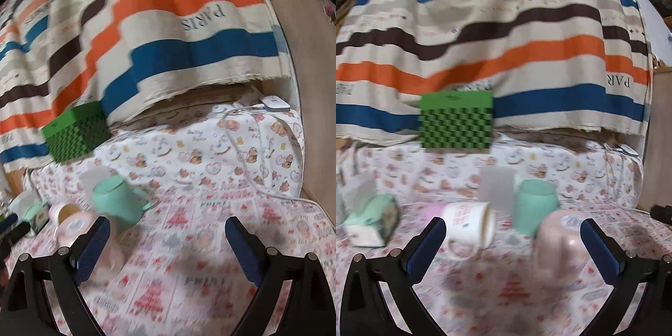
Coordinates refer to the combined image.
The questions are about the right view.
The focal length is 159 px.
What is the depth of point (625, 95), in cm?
34.9
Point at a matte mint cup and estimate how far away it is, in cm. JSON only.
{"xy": [533, 204], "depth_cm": 27.7}
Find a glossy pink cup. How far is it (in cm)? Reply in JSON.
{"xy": [561, 248], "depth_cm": 15.6}
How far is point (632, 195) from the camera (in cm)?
47.2
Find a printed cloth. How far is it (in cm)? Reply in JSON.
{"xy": [513, 297], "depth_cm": 16.1}
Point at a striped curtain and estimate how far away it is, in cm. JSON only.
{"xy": [486, 56], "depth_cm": 36.9}
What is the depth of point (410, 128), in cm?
37.6
